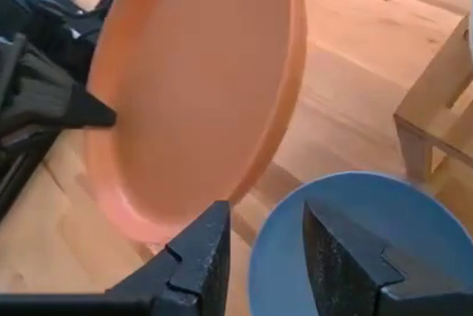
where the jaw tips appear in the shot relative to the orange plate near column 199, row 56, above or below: below
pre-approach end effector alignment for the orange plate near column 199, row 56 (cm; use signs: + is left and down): (+3.0, -3.1)
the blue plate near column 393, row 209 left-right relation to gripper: right
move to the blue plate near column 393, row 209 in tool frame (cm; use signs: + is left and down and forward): (-13.3, +10.8, +19.6)
